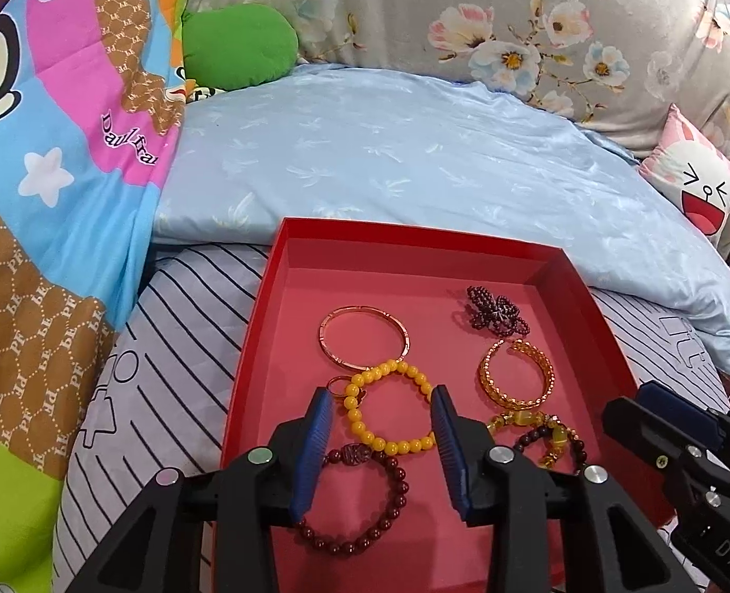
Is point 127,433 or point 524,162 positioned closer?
point 127,433

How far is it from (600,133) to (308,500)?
122.2cm

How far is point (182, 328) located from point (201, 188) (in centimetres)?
14.2

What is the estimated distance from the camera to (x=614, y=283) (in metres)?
0.27

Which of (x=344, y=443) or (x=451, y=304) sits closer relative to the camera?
(x=344, y=443)

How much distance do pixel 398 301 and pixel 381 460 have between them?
0.12m

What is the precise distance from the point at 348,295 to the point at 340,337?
39 millimetres

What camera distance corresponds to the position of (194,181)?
10.94 inches

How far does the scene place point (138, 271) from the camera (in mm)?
234

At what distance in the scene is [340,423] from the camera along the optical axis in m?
0.18

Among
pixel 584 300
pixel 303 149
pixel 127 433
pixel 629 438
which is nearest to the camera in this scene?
pixel 629 438

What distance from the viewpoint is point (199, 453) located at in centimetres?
15.1

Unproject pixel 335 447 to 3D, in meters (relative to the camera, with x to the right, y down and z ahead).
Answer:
(-0.017, 0.084, 0.165)

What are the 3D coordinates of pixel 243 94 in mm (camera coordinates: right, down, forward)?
(-264, -435, 559)

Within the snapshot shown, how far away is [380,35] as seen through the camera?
0.69m

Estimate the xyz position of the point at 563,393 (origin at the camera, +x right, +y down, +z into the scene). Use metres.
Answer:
(0.147, 0.071, 0.199)

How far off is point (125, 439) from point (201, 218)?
7.26 inches

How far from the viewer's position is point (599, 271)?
26.5 cm

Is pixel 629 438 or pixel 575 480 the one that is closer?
pixel 575 480

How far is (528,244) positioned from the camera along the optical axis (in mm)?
245

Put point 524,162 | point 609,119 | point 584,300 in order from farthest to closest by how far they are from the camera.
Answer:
1. point 609,119
2. point 524,162
3. point 584,300

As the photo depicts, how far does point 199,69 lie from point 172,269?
594 millimetres

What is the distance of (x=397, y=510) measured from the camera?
139 millimetres
